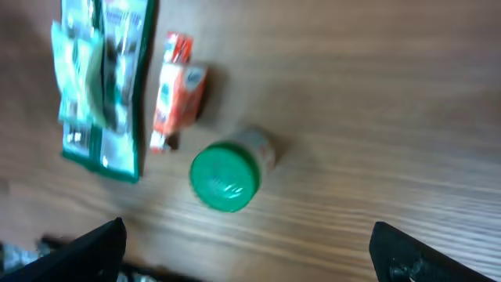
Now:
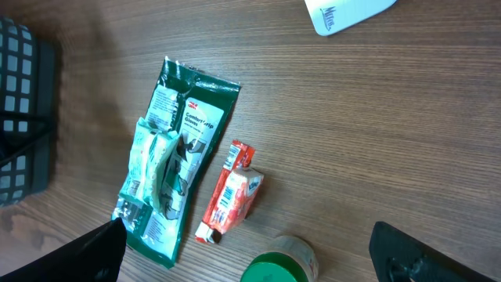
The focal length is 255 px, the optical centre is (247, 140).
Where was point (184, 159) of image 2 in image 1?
[118, 65]
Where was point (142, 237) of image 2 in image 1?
[100, 159]
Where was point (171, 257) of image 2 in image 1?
[133, 171]
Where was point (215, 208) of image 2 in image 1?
[156, 109]
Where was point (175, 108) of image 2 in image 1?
[91, 6]
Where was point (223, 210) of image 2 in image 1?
[164, 109]
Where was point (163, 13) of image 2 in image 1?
out of view
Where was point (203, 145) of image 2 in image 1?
[134, 43]
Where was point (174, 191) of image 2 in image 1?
[117, 103]
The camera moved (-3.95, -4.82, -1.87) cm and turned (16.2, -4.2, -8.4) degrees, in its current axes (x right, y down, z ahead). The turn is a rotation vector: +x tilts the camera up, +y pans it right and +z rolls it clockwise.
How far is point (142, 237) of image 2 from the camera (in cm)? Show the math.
In image 1: (100, 159)
Lens distortion: small
Without the rotation = (100, 159) rotated by (-16.2, 4.2, 8.4) degrees = (111, 211)
Shift in x = 111 - 142 = -31 px
Pixels from centre = 111 - 247 = -136 px
Depth = (focal length * move right - pixels from centre * move ahead) / shift = (255 * (-3.95) - (-136) * (-1.87)) / (-31) = (-1007.25 - 254.32) / (-31) = -1261.57 / (-31) = 40.7 cm
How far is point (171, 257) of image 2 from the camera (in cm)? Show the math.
In image 1: (133, 171)
Lens distortion: small
Without the rotation = (133, 171) rotated by (-16.2, 4.2, 8.4) degrees = (139, 229)
Shift in x = 139 - 171 = -32 px
Pixels from centre = 139 - 247 = -108 px
Depth = (focal length * move right - pixels from centre * move ahead) / shift = (255 * (-3.95) - (-108) * (-1.87)) / (-32) = (-1007.25 - 201.96) / (-32) = -1209.21 / (-32) = 37.8 cm
